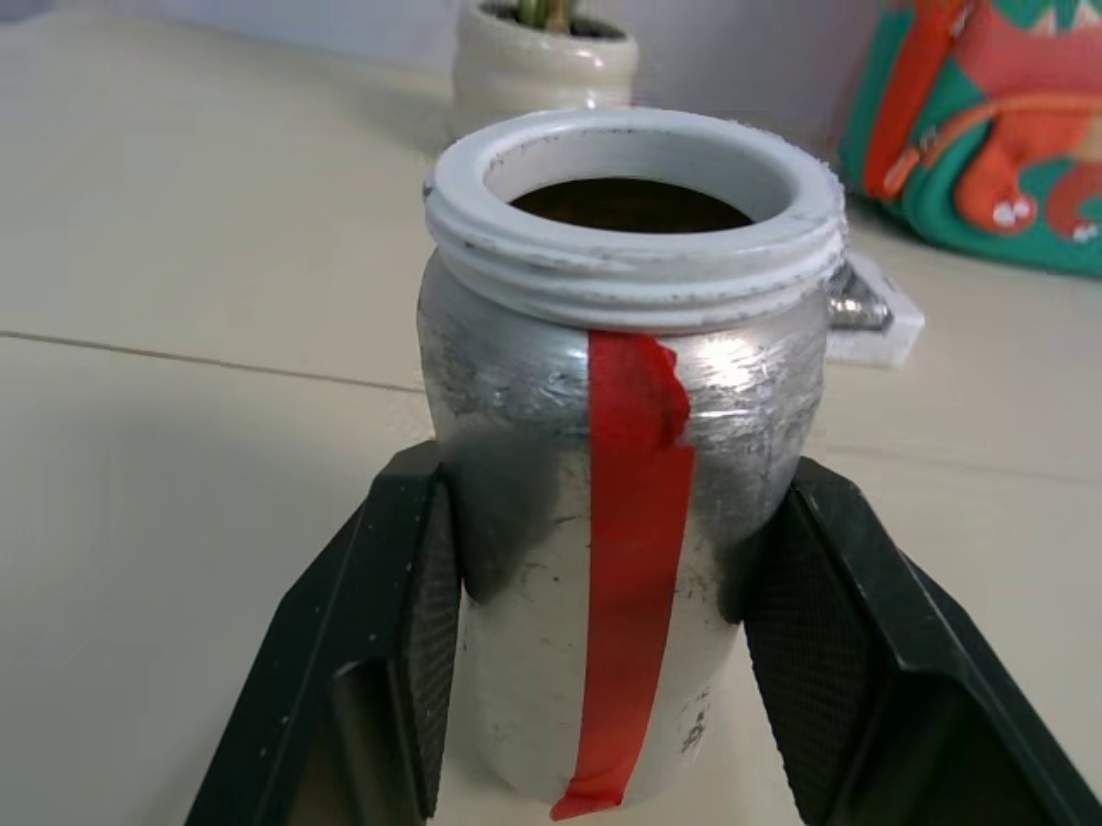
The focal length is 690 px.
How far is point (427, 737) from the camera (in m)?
0.068
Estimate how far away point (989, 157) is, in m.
0.401
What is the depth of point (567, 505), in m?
0.067
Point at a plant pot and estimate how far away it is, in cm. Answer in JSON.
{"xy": [513, 69], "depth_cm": 37.6}
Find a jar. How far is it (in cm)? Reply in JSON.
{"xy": [606, 532], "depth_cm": 6.8}
